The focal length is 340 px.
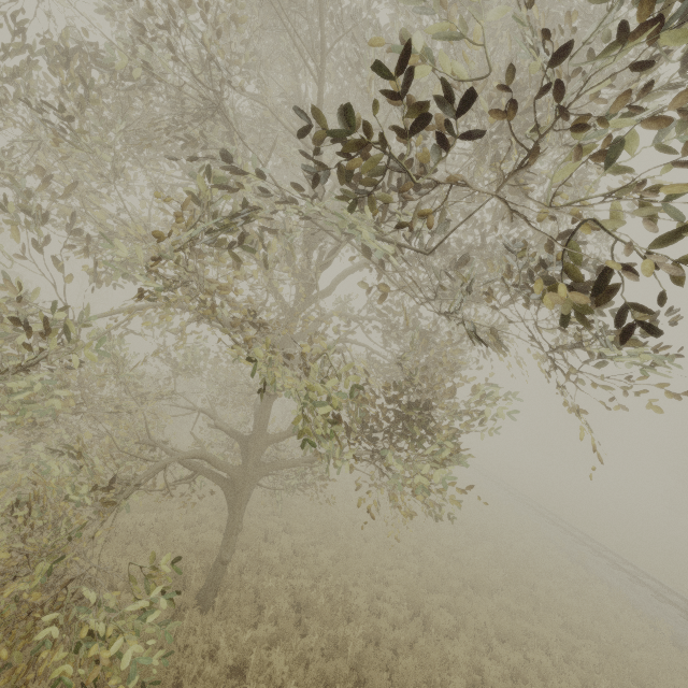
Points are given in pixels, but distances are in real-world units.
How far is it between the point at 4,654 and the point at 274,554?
7.04 meters

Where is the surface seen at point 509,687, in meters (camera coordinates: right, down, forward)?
(4.01, 8.34, 8.35)

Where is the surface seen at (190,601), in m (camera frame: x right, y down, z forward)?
(-3.50, 5.88, 7.85)

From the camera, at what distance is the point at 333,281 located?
8562 millimetres

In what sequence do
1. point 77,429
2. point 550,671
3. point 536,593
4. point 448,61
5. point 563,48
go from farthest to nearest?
point 536,593
point 550,671
point 77,429
point 448,61
point 563,48

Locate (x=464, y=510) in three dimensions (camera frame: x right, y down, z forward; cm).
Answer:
(739, 1015, 2103)

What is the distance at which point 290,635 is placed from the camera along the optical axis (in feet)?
25.9

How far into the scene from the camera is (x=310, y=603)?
8.97 meters

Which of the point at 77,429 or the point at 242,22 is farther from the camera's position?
the point at 77,429

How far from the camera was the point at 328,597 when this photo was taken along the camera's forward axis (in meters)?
9.54

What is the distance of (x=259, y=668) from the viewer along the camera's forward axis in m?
6.89

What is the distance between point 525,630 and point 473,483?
18431 mm

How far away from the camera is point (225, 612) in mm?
7984

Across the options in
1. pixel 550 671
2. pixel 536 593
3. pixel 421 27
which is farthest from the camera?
pixel 536 593

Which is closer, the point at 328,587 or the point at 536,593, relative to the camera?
the point at 328,587

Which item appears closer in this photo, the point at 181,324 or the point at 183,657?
the point at 181,324

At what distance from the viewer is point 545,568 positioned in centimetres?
1647

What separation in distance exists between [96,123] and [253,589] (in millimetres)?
10455

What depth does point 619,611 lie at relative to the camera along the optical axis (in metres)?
14.1

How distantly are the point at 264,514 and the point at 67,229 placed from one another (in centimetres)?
1179

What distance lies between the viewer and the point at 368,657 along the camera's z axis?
773 centimetres

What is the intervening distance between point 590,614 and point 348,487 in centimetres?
1128
